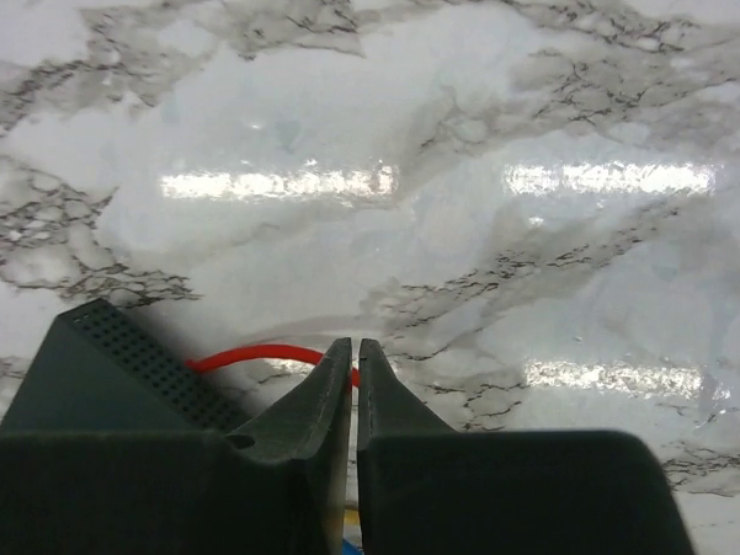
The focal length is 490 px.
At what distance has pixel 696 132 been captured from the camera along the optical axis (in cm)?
16.4

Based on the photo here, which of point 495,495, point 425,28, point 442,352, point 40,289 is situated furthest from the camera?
point 40,289

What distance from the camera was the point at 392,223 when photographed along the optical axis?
189 mm

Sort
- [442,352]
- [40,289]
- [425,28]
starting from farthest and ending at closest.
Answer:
1. [40,289]
2. [442,352]
3. [425,28]

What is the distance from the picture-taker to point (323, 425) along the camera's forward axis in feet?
0.27

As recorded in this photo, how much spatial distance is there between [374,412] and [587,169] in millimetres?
132

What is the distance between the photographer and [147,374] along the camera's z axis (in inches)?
7.47

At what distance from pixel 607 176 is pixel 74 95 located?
0.706 feet

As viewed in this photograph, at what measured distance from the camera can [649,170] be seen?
169mm

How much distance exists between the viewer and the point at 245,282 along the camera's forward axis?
20.5cm

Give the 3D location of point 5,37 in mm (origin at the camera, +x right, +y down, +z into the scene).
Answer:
(-153, -100, 204)

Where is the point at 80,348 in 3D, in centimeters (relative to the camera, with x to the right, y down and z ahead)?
(-11.1, 2.7, 18.4)

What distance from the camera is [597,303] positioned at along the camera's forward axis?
0.593ft

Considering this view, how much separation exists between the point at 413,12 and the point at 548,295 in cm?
11.5

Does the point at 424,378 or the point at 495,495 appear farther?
the point at 424,378

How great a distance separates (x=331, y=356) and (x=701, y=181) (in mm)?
143

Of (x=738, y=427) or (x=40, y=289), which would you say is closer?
(x=738, y=427)

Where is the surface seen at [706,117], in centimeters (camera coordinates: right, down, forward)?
(11.5, -5.4, 16.2)

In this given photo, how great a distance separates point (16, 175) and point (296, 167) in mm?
131

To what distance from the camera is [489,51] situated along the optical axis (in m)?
0.17

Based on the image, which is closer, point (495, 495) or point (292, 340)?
point (495, 495)

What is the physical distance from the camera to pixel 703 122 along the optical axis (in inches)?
6.41

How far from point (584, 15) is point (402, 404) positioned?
0.15 m
